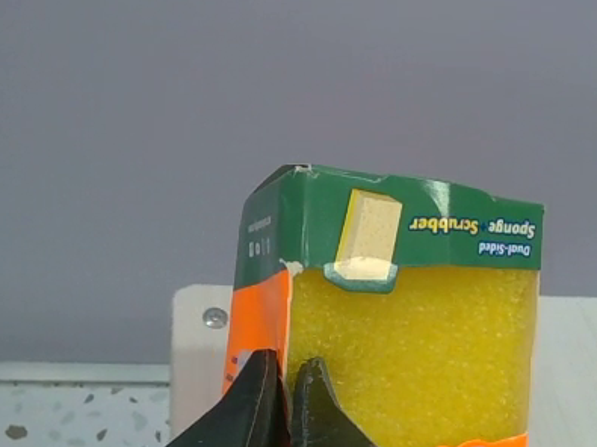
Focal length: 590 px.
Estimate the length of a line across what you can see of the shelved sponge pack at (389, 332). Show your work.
Real span ≈ 8.0 cm
Opposite edges: (232, 316), (532, 348)
Apparent span = √((532 - 232)² + (348 - 316)²) = 302 px
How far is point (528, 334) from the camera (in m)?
0.154
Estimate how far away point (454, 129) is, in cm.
42.0
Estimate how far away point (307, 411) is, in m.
0.101
